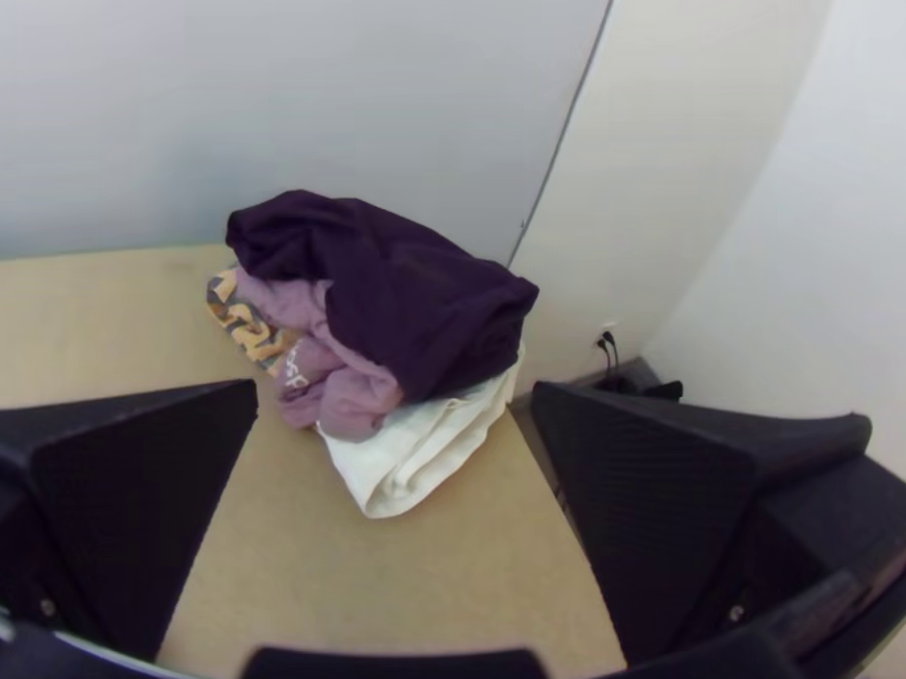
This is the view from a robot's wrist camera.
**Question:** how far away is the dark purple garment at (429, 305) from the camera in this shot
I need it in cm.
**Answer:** About 31.8 cm.

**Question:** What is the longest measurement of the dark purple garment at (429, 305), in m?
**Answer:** Estimated 0.268 m.

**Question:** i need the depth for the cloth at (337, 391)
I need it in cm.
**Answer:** Roughly 33.1 cm.

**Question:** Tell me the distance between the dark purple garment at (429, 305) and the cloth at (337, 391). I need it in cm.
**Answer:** About 9.5 cm.

